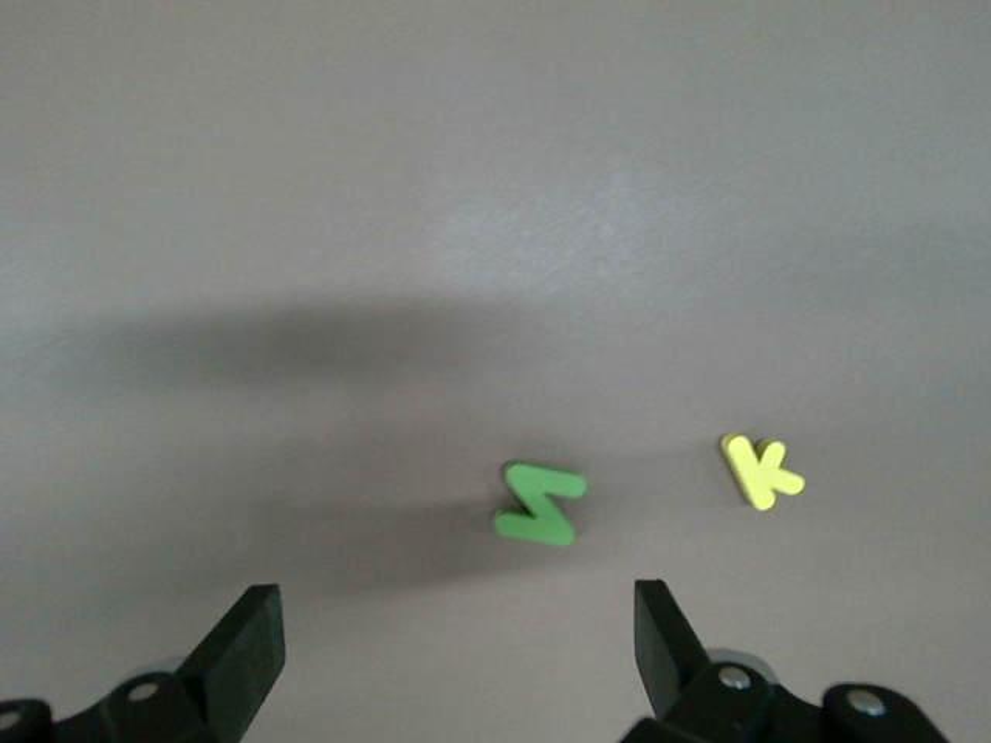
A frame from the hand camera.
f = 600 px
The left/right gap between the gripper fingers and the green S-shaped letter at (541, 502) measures 2.8 cm right.
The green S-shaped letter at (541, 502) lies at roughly 23.4 cm from the camera.
